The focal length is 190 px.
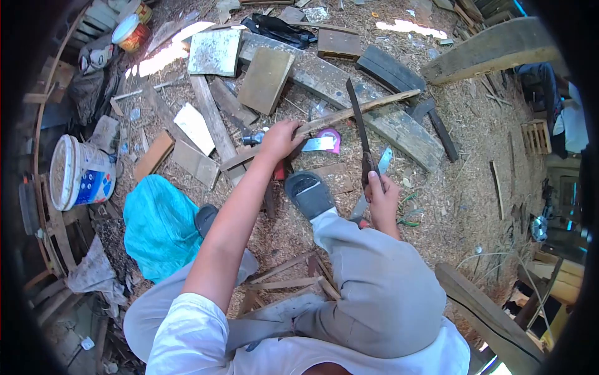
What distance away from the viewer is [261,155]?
0.438 metres

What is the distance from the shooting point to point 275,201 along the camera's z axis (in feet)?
2.109

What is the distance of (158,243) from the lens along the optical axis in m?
0.496

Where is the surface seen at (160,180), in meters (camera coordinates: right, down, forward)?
(-0.505, -0.047, 0.544)

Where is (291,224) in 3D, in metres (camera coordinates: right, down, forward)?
(-0.037, 0.106, 0.651)

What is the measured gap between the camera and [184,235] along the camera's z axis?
550mm

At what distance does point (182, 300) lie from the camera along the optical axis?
200 millimetres

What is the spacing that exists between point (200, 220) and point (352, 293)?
60.9 cm

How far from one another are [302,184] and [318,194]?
5.7 centimetres

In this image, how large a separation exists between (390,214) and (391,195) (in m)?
0.040

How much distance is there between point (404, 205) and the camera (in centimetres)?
65.1

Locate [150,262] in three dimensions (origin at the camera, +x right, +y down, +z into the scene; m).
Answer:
(-0.497, 0.225, 0.448)

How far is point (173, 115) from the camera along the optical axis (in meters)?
0.582

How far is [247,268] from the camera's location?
55.0 centimetres

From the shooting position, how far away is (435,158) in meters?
0.584
